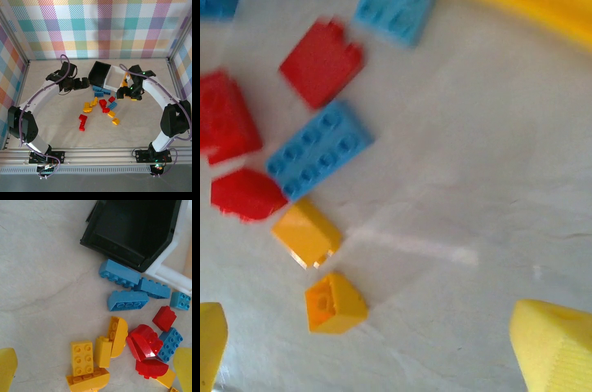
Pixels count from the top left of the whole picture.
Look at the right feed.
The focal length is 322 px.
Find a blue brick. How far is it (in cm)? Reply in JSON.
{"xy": [319, 149], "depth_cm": 18.6}
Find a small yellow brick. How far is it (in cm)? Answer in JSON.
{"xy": [336, 302], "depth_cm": 21.6}
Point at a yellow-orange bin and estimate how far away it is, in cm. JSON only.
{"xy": [578, 24], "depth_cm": 12.1}
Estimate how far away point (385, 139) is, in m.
0.192
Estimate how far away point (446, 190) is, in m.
0.191
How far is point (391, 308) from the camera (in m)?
0.233
